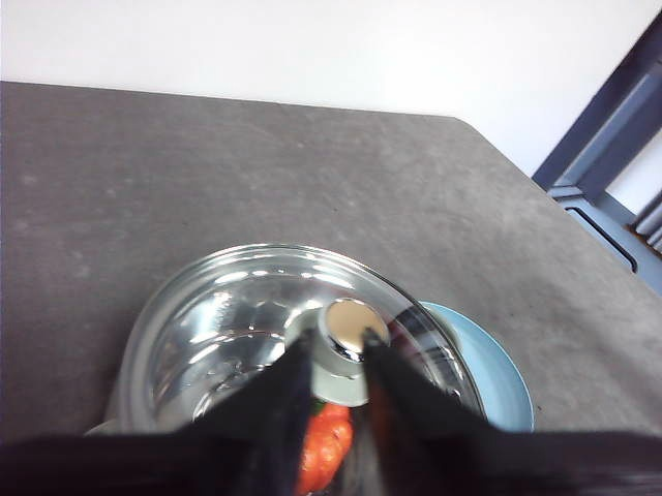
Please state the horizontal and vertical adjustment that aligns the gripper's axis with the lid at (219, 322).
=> 3.6 inches to the left, 4.2 inches down
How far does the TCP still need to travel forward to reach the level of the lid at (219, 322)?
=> 7.9 inches
